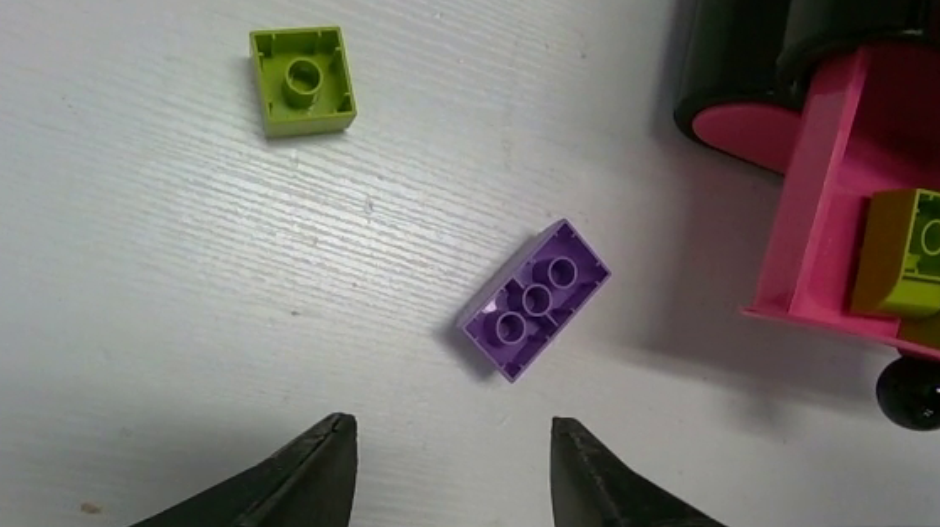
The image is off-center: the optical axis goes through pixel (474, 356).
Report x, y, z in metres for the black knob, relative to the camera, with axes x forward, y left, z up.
0.250, -0.171, -0.014

